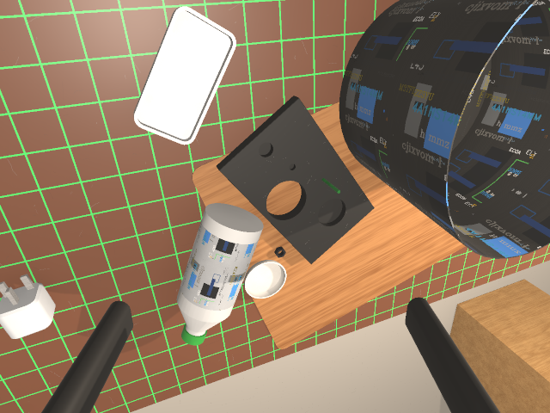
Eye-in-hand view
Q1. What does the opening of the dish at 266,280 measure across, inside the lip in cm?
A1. 6 cm

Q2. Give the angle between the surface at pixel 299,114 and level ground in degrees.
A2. 0 degrees

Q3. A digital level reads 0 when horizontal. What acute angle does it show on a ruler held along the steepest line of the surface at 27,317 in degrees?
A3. 1 degree

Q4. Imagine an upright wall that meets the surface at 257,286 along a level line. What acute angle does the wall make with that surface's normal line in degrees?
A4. 0 degrees

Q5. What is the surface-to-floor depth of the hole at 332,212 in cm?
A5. 1 cm

